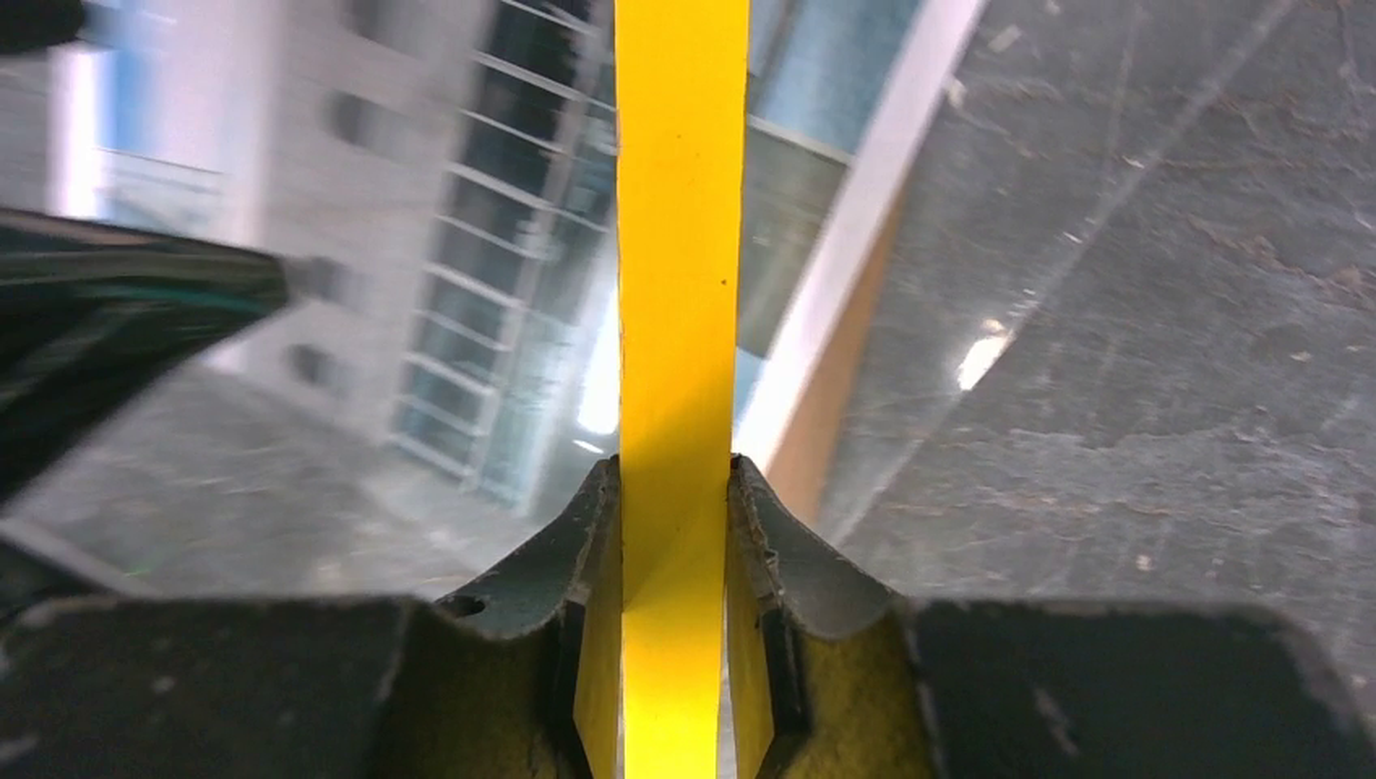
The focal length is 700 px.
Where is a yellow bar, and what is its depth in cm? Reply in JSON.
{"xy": [680, 39], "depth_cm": 10.5}
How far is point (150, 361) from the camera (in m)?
0.13
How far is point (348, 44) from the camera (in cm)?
23.3
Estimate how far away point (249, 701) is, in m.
0.03
